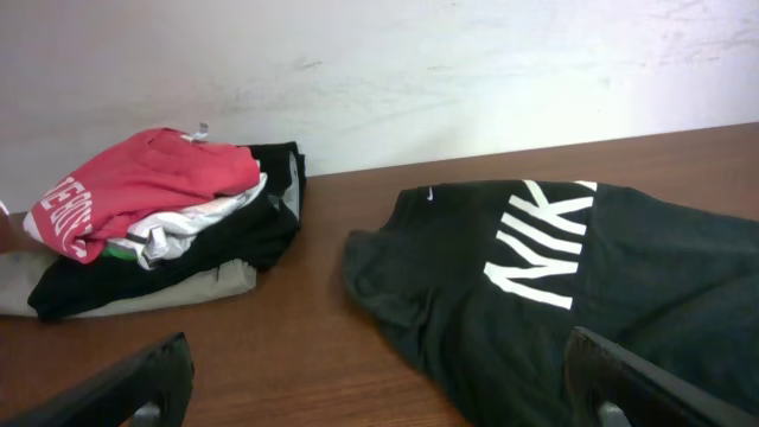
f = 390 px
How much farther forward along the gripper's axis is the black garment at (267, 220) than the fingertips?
30.0 cm
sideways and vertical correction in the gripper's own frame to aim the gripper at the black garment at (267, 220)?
left by 12.3 cm, down by 11.5 cm
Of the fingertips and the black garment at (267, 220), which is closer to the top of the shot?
the black garment at (267, 220)
